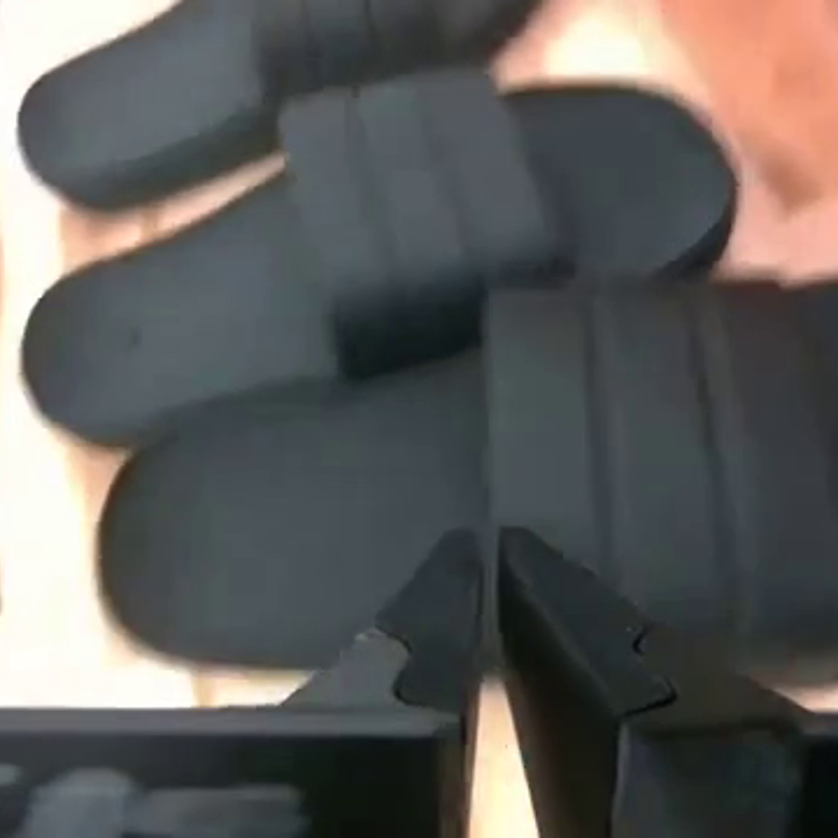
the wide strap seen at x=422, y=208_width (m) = 0.062
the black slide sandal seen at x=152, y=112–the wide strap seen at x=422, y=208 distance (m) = 0.159
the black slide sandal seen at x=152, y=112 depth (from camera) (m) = 0.301
